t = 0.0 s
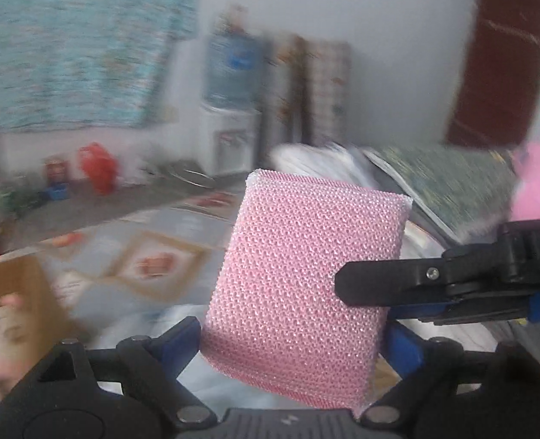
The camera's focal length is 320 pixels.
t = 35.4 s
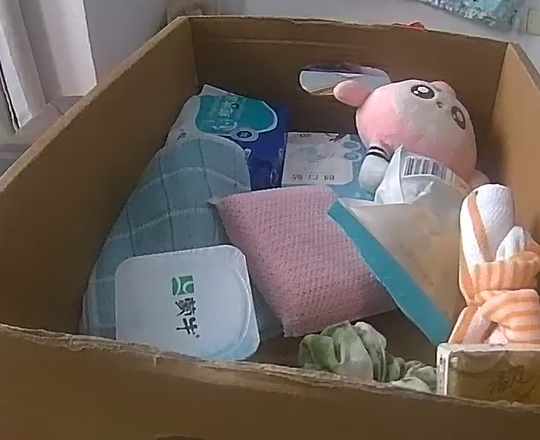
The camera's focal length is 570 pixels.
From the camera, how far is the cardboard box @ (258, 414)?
Approximately 0.18 metres
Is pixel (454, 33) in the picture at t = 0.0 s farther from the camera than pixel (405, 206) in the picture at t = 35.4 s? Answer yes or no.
Yes
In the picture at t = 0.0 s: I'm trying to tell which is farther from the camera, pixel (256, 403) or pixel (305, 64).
Pixel (305, 64)
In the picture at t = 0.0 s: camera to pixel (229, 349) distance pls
Approximately 0.13 metres
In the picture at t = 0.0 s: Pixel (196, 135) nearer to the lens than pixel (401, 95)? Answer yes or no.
Yes
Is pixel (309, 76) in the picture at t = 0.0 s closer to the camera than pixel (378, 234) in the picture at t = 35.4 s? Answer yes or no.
No
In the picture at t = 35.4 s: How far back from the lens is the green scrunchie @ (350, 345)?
Approximately 0.27 metres
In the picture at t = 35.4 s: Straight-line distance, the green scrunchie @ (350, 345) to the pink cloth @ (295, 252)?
Approximately 0.07 metres
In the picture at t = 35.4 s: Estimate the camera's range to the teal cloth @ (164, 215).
Approximately 0.35 metres
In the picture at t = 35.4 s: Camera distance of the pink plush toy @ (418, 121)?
Approximately 0.42 metres
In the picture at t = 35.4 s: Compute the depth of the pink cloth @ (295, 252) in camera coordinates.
Approximately 0.33 metres
